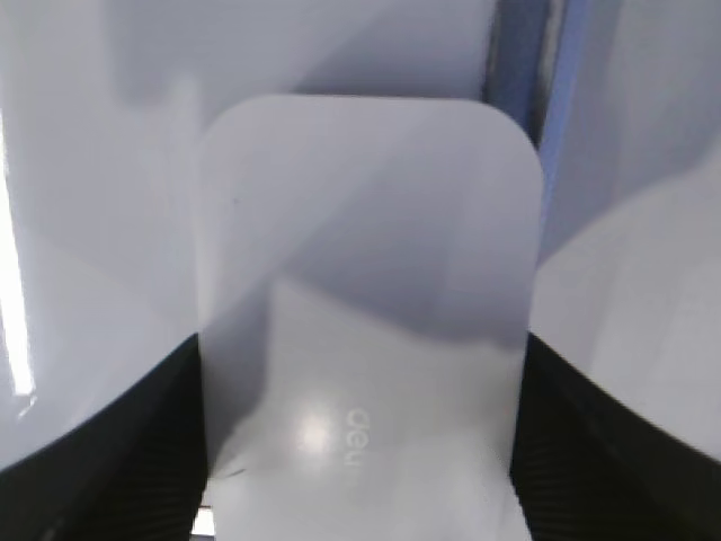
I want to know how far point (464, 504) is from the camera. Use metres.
Seen from the camera, point (464, 504) lies at a depth of 0.111 metres.

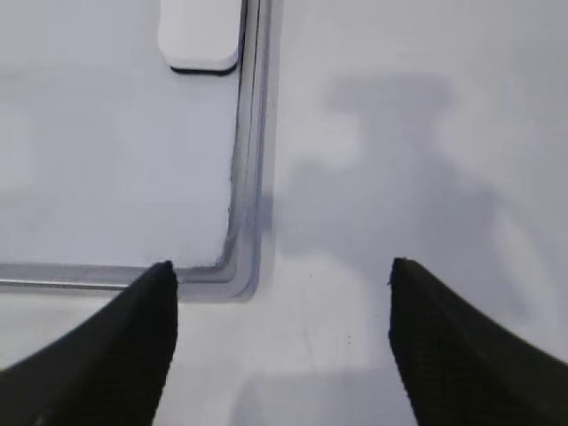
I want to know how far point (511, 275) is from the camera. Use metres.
Seen from the camera, point (511, 275) lies at a depth of 0.301 metres.

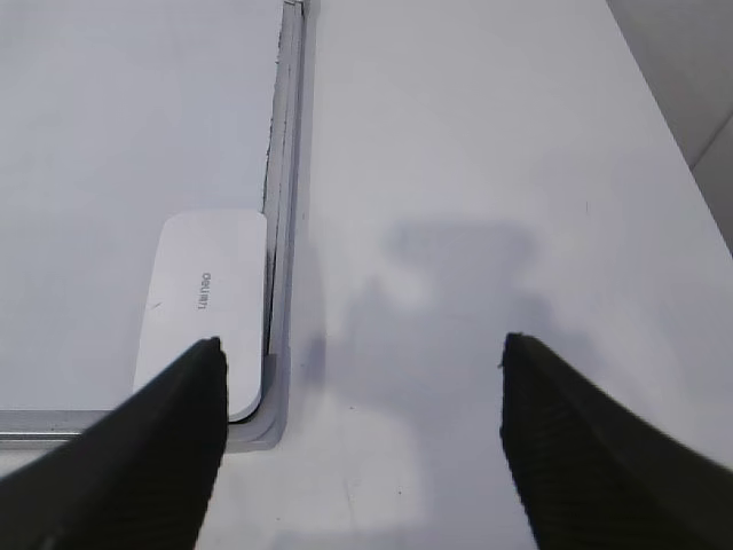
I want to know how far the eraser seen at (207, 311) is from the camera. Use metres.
Seen from the camera, the eraser seen at (207, 311) lies at a depth of 0.297 metres.

